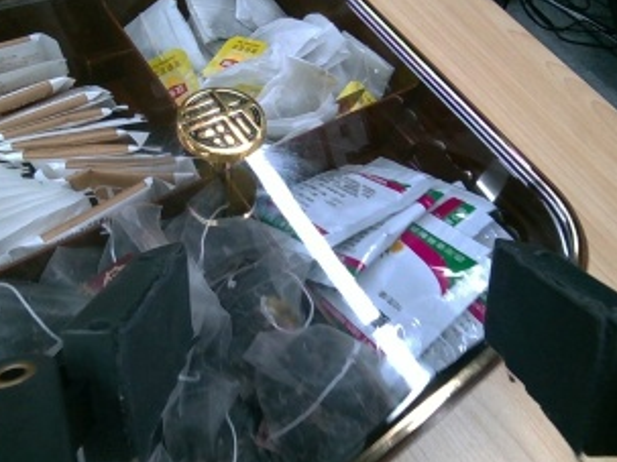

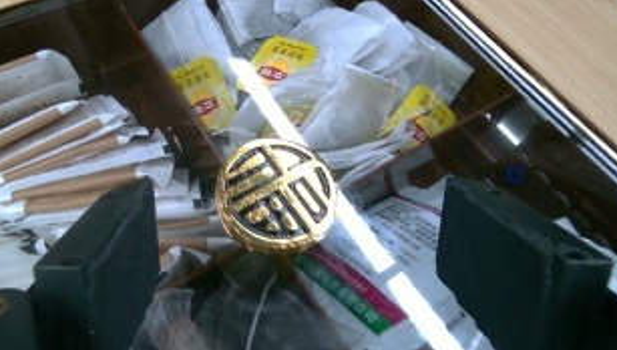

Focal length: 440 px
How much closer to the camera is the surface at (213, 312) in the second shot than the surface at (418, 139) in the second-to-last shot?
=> 5 in
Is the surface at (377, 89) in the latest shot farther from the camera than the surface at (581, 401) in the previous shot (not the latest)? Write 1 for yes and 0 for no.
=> 1
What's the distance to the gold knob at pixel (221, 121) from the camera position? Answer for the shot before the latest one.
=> 6 in
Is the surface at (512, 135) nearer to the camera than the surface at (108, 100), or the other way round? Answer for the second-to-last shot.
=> The surface at (108, 100)
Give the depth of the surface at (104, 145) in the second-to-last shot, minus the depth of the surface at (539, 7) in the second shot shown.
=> -4 in
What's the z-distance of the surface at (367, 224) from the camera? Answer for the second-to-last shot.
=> 8 in
